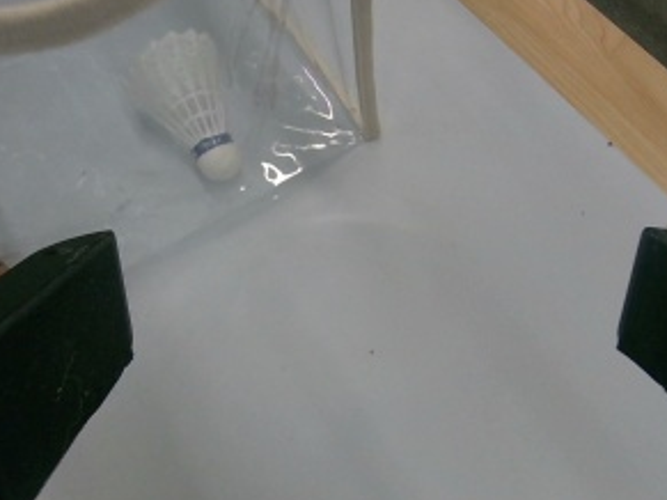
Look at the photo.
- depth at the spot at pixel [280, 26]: 35.1 centimetres
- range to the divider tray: divider tray not found
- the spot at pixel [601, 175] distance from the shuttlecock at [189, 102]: 26.7 centimetres
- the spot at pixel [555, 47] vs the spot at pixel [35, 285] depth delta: 30.2 centimetres
